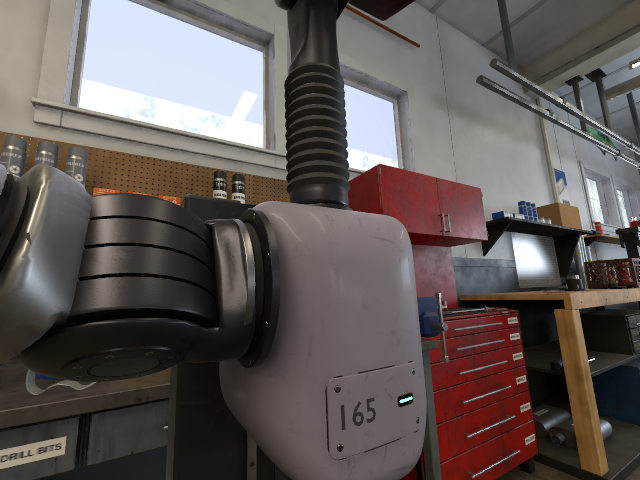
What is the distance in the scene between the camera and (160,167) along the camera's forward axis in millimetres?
1480

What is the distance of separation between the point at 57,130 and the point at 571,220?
13.909ft

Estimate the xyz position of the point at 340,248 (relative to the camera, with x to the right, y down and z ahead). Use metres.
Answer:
(0.015, 0.006, 0.225)

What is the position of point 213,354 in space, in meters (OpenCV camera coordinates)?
(-0.068, 0.073, 0.191)

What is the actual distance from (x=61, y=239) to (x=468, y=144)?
3377 mm

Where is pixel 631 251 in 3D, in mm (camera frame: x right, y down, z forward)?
(3730, 138, 3600)

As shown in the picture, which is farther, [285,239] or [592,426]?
[592,426]

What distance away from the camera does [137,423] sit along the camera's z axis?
0.737 metres

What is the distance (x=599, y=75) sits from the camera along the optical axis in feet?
12.014

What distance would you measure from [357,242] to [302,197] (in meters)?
0.080

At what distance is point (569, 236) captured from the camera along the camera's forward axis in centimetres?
336.3

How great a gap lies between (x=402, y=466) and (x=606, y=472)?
2.430 m

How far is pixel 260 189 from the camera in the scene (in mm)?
1730

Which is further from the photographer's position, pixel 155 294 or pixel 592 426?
pixel 592 426

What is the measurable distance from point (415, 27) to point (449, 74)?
1.819ft

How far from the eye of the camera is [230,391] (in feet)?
0.856

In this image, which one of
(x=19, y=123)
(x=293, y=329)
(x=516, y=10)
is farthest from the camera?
(x=516, y=10)

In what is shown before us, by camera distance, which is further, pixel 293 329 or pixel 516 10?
pixel 516 10

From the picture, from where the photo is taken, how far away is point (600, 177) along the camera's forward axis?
4.862 meters

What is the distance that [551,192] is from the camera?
374.0 centimetres

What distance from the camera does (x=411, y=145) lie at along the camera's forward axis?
2511mm

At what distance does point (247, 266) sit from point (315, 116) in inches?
7.00

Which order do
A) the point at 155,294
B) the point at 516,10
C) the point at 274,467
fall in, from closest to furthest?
the point at 155,294
the point at 274,467
the point at 516,10
